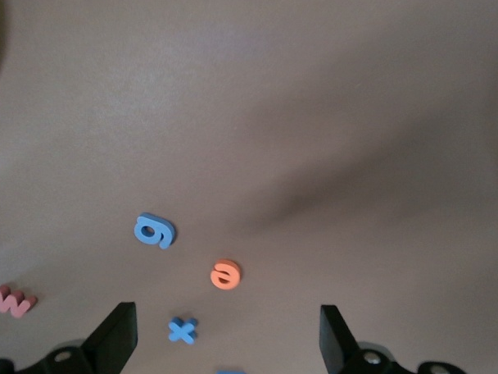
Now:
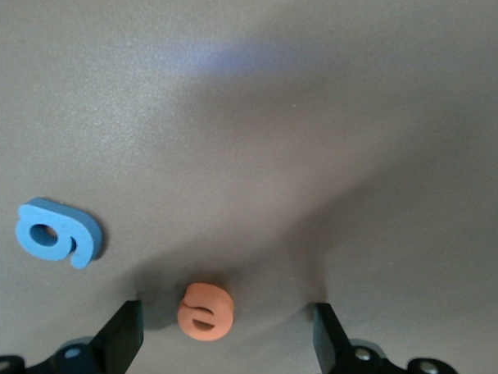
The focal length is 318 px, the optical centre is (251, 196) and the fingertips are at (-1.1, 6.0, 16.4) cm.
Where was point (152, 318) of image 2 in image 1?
[197, 275]
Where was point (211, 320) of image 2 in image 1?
[228, 278]
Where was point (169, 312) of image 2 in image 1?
[206, 273]
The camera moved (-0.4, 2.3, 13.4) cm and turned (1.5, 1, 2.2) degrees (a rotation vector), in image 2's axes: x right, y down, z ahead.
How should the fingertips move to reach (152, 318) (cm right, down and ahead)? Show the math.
Match in image 1: (197, 275)
Lens distortion: small
Without the rotation = (197, 275) rotated by (-1.5, -1, -2.2) degrees = (194, 286)
Parallax in x = 194 - 152 = 42 px
Pixels from centre = 194 - 251 = -57 px
Depth = (focal length * move right - pixels from centre * move ahead) / parallax = (318 * (-0.4) - (-57) * 13.4) / 42 = (-127.2 - (-763.8)) / 42 = 636.6 / 42 = 15.2 cm
Right of the camera = (x - centre x) * depth / focal length = (152 - 251) * 15.2 / 318 = -4.7 cm
Down from the camera = (y - centre y) * depth / focal length = (318 - 196) * 15.2 / 318 = 5.8 cm
Offset = (right, down, depth) - fingertips = (-4.7, 5.8, 15.2) - (-1.1, 6.0, 16.4) = (-3.6, -0.2, -1.2) cm
Would the fingertips close on that exact spot? maybe
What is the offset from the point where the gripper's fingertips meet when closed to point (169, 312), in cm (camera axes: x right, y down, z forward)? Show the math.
Match in image 1: (206, 273)
Lens distortion: small
Without the rotation = (206, 273) rotated by (-1.5, -1, -2.2) degrees = (203, 284)
Parallax in x = 203 - 169 = 34 px
Pixels from centre = 203 - 251 = -48 px
Depth = (focal length * move right - pixels from centre * move ahead) / parallax = (318 * (-0.4) - (-48) * 13.4) / 34 = (-127.2 - (-643.2)) / 34 = 516 / 34 = 15.2 cm
Right of the camera = (x - centre x) * depth / focal length = (169 - 251) * 15.2 / 318 = -3.9 cm
Down from the camera = (y - centre y) * depth / focal length = (312 - 196) * 15.2 / 318 = 5.5 cm
Offset = (right, down, depth) - fingertips = (-3.9, 5.5, 15.2) - (-1.1, 6.0, 16.4) = (-2.8, -0.5, -1.2) cm
Would the fingertips close on that exact spot? maybe
